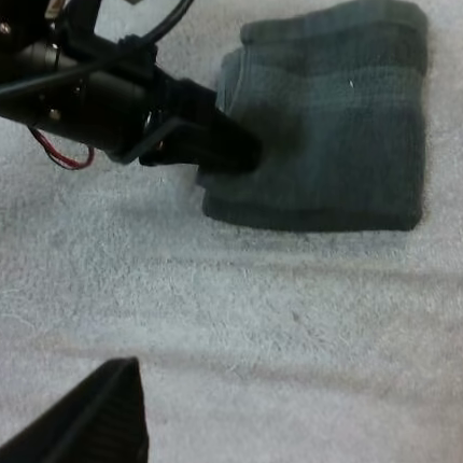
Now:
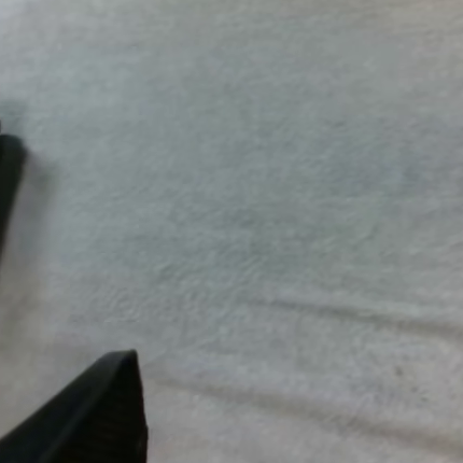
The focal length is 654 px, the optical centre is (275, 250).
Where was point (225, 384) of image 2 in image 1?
[125, 346]
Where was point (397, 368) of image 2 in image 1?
[294, 313]
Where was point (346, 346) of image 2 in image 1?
[244, 296]
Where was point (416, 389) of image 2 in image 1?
[312, 332]
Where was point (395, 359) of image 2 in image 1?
[292, 305]
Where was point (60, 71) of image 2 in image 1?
out of view
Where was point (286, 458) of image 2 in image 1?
[190, 412]
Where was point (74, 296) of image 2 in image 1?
out of view
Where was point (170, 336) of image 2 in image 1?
[66, 303]
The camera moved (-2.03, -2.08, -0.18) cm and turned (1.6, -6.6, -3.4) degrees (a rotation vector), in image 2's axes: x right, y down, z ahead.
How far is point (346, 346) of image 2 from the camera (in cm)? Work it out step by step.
In image 1: (244, 296)
Lens distortion: small
Corrected for the turn = (244, 296) rotated by (-1.6, 6.6, 3.4) degrees = (316, 315)
Shift in y = 315 - 346 = -31 px
Pixels from centre = 315 - 250 = 65 px
Depth = (focal length * move down - pixels from centre * move ahead) / shift = (654 * (-2.08) - 65 * (-0.18)) / (-31) = (-1360.32 - (-11.7)) / (-31) = -1348.62 / (-31) = 43.5 cm
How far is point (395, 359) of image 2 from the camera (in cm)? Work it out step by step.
In image 1: (292, 305)
Lens distortion: small
Corrected for the turn = (292, 305) rotated by (-1.6, 6.6, 3.4) degrees = (364, 327)
Shift in y = 327 - 359 = -32 px
Pixels from centre = 327 - 250 = 77 px
Depth = (focal length * move down - pixels from centre * move ahead) / shift = (654 * (-2.08) - 77 * (-0.18)) / (-32) = (-1360.32 - (-13.86)) / (-32) = -1346.46 / (-32) = 42.1 cm
